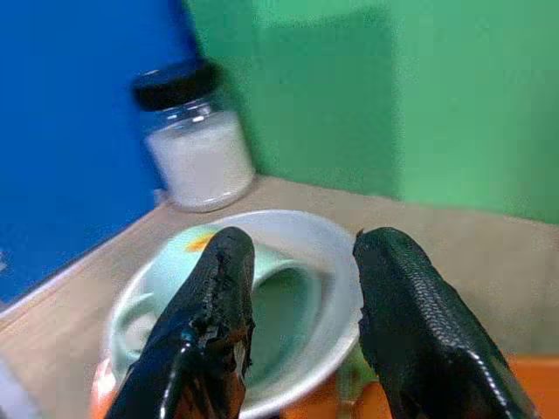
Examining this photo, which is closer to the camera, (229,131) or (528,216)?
(528,216)

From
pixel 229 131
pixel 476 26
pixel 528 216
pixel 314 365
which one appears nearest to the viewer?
pixel 314 365

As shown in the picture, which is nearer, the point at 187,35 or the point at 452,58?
the point at 452,58

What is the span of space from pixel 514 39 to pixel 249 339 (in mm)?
263

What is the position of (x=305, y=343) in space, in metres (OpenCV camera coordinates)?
(0.018, 0.085, 0.221)

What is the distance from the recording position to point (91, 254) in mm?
406

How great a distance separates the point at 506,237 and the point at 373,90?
0.17 m

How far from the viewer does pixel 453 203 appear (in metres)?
0.33

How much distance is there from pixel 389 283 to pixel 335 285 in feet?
0.53

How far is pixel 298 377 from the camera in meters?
0.18

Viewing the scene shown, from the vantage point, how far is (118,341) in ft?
0.69

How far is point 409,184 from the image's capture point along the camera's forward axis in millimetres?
343

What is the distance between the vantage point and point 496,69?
0.25 metres

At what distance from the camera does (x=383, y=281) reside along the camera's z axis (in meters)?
0.08

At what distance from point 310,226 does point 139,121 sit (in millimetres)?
269

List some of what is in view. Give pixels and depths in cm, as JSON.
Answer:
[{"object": "white bowl", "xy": [336, 253], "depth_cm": 24.4}]

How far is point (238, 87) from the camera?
399 millimetres

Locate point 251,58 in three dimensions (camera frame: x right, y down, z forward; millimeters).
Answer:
(-27, -154, 365)
